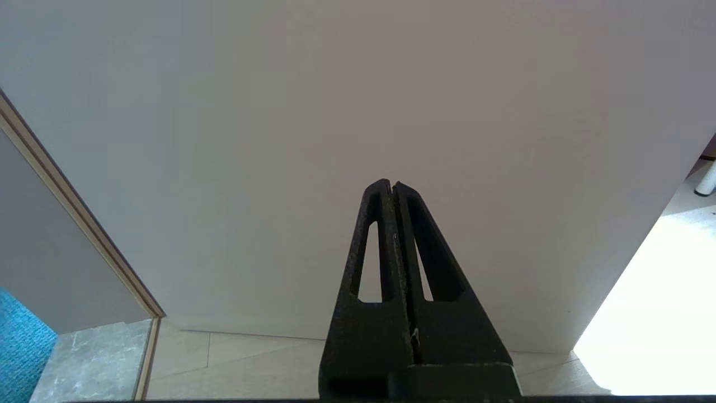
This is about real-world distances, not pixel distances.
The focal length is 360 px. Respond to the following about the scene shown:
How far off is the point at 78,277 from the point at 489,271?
2.862 ft

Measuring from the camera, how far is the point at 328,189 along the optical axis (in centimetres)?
59.7

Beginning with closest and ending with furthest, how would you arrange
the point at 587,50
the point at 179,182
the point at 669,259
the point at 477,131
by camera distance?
the point at 587,50 < the point at 477,131 < the point at 179,182 < the point at 669,259

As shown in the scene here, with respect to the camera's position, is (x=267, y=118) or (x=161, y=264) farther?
(x=161, y=264)

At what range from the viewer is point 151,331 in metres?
0.92

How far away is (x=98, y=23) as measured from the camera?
1.448 ft

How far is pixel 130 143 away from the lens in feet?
1.83

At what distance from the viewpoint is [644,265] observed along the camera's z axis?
100.3cm

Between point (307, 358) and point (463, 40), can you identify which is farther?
point (307, 358)

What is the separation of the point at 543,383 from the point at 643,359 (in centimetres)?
24.6

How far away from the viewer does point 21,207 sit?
25.99 inches

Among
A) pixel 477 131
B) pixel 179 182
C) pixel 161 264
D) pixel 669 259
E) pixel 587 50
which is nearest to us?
pixel 587 50

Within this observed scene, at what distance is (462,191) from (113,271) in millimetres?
752

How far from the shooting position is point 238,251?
711 mm

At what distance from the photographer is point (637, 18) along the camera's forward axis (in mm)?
400

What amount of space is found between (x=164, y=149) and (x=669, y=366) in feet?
3.62

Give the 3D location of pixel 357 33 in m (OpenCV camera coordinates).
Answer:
(-0.004, -0.209, 0.436)

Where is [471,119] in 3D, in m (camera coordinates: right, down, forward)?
(0.152, -0.122, 0.499)

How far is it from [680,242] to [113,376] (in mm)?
1529

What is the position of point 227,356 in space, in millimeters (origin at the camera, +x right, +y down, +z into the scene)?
(-316, 353, 869)

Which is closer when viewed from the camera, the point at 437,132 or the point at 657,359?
the point at 437,132

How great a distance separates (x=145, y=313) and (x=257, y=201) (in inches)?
21.39

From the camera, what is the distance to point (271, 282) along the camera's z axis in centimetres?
77.1
